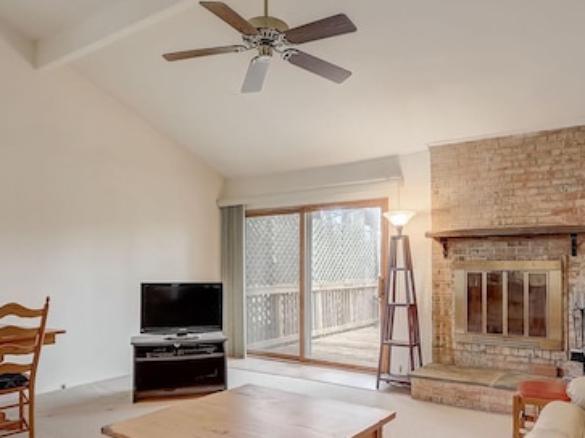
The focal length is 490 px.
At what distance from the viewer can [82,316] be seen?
4982 millimetres

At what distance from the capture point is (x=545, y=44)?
11.4 ft

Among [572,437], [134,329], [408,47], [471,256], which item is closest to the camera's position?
[572,437]

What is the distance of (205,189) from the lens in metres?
6.34

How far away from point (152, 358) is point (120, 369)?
109cm

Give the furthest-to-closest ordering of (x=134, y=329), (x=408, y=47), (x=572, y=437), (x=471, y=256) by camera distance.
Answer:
(x=134, y=329)
(x=471, y=256)
(x=408, y=47)
(x=572, y=437)

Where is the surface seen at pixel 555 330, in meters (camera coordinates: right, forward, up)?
(2.27, 4.09, -0.97)

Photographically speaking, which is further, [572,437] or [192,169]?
[192,169]

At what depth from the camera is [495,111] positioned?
4264 millimetres

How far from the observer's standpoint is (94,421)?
145 inches

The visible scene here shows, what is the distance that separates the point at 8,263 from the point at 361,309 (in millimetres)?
3598

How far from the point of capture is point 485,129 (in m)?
4.50

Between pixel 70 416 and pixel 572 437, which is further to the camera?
pixel 70 416

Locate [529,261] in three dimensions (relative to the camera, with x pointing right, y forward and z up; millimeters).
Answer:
(2104, 4276, -386)

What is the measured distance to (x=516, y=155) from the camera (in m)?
4.44

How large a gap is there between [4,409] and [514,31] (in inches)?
179

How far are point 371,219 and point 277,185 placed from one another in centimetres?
125

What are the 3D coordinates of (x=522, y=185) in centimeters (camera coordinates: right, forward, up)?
(207, 439, 29)

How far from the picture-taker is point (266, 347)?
6273mm

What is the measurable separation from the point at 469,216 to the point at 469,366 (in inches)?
55.9

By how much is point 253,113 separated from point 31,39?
2106 mm

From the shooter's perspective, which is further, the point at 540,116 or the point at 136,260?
the point at 136,260

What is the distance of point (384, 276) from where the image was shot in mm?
5188
